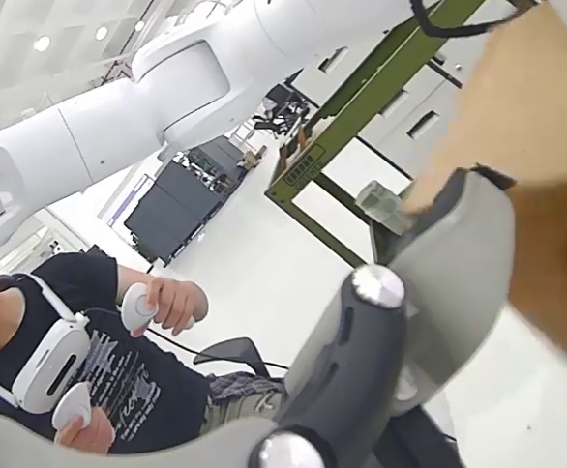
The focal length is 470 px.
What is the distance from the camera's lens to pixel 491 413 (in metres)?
0.497

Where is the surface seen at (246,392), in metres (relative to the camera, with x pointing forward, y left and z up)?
(0.932, 0.079, -0.294)

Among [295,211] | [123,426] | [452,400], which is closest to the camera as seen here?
[452,400]

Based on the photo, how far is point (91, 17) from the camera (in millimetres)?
5482

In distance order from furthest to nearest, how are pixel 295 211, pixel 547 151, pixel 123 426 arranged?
pixel 295 211
pixel 123 426
pixel 547 151

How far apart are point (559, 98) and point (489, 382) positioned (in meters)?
0.449

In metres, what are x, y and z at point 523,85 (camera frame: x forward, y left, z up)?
(0.133, -0.060, 0.037)

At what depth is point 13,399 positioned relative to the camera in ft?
2.276

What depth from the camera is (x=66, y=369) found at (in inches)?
29.20

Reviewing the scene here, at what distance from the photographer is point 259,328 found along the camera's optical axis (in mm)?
3111

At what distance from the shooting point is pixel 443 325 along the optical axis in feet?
0.307

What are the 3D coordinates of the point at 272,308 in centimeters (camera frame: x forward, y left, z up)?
(315.3, 10.6, -47.7)

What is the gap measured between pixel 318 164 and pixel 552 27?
2.892 feet

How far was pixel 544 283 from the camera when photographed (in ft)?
0.463

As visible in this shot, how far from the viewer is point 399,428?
9.4 centimetres

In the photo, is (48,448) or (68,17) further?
(68,17)

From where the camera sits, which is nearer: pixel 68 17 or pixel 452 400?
pixel 452 400

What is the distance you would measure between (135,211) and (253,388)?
506.6 centimetres

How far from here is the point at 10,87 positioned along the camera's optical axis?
194.11 inches

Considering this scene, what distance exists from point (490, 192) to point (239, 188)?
577.6cm

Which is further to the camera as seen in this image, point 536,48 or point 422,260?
point 536,48

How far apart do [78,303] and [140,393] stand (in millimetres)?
192
